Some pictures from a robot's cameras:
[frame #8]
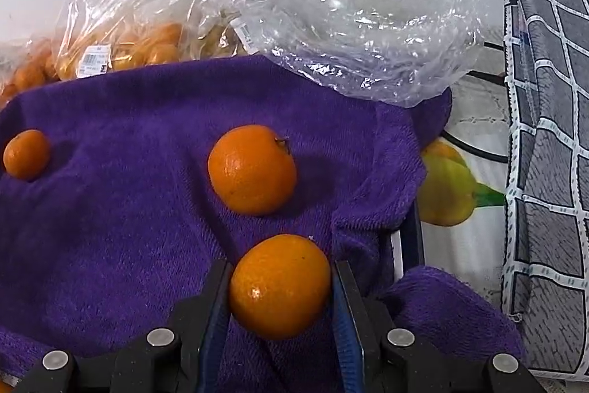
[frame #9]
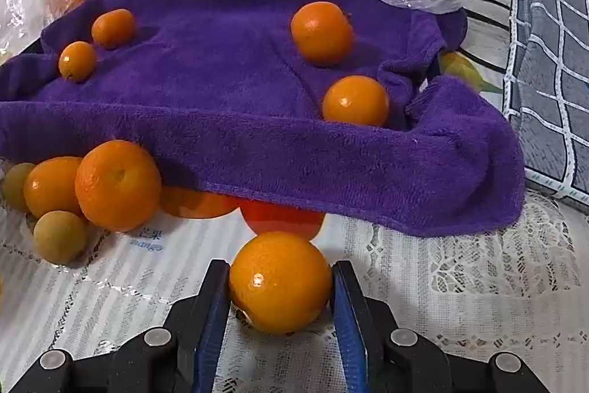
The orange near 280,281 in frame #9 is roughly 3.2 centimeters across.
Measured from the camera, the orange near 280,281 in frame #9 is 10.3 centimeters away.
